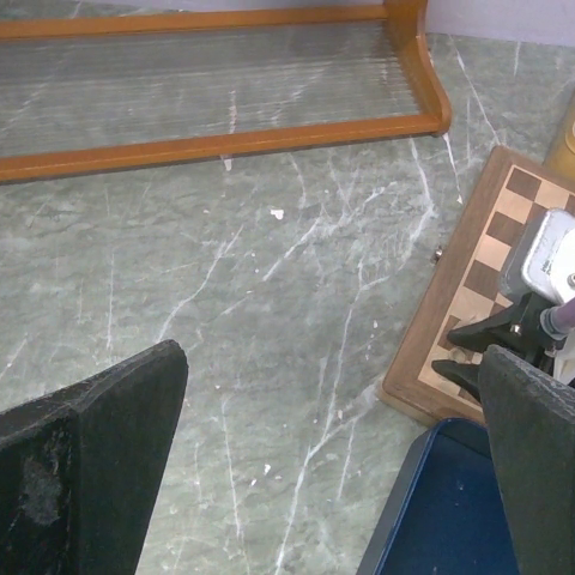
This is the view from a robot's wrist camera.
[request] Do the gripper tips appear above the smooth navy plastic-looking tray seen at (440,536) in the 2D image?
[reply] Yes.
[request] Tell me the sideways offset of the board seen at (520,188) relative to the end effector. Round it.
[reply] It's 0.17 m to the right.
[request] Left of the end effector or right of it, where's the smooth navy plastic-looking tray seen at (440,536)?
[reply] The answer is right.
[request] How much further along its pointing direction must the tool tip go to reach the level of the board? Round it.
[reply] Still 0.31 m.
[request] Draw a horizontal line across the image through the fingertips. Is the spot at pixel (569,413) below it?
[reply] Yes.
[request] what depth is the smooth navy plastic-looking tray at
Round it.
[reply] About 0.37 m from the camera.
